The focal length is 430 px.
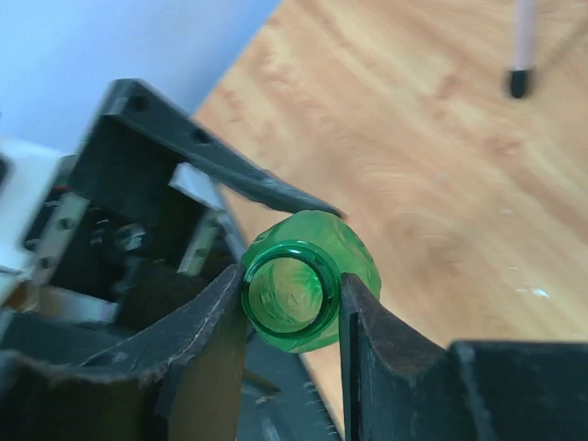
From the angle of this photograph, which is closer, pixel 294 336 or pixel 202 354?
pixel 202 354

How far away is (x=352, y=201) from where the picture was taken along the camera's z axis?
1.469 feet

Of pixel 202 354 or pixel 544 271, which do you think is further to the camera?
pixel 544 271

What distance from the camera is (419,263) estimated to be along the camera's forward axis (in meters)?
0.383

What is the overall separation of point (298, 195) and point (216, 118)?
1.546 feet

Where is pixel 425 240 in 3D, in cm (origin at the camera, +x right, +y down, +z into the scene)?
(11.9, 1.8, 38.4)

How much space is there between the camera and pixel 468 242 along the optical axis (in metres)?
0.359

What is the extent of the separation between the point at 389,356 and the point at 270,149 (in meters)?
0.493

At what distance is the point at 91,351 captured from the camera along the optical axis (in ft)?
0.632

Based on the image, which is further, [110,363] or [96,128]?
[96,128]

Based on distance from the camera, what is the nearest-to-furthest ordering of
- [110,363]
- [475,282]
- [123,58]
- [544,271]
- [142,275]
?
1. [110,363]
2. [142,275]
3. [544,271]
4. [475,282]
5. [123,58]

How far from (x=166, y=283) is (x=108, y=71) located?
49.1 centimetres

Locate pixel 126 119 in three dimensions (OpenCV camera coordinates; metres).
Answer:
(-0.077, -0.047, 0.201)

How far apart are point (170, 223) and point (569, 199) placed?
28.8 cm

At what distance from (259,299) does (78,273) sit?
0.113m

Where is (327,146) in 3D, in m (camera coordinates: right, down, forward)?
(0.038, -0.084, 0.491)

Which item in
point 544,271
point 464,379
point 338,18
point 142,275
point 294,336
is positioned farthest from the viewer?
point 338,18

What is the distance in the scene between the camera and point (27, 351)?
0.183m

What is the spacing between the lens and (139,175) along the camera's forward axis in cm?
22.0

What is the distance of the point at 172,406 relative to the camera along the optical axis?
0.070 metres

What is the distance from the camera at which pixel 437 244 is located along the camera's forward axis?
376 mm

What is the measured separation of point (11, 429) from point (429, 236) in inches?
14.71

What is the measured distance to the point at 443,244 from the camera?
1.221 ft
